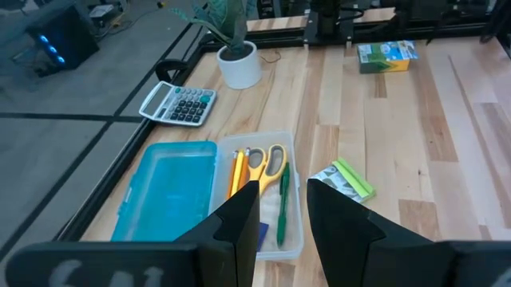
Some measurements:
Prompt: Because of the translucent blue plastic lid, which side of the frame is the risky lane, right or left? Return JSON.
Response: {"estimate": "left"}

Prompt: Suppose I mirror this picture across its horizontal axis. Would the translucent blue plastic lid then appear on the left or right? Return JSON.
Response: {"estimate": "left"}

